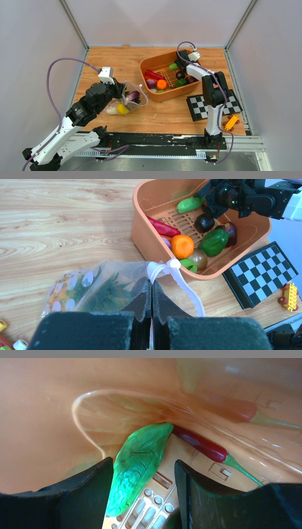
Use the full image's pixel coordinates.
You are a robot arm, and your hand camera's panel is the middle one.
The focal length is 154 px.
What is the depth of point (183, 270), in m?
0.301
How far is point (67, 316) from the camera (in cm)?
3.4
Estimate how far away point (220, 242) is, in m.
0.463
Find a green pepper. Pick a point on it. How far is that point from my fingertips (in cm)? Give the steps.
Where the fingertips would meet: pixel (152, 284), depth ≈ 14.9 cm
Green pepper: pixel (213, 242), depth ≈ 46.9 cm
Forward = object depth - fingertip depth = 46.9 - 14.9 = 32.0 cm
Right of the fingertips ≈ 18.5 cm
Down from the fingertips ≈ -8.8 cm
Straight-line distance = √(forward² + right² + down²) = √(32.0² + 18.5² + (-8.8)²) = 38.0 cm
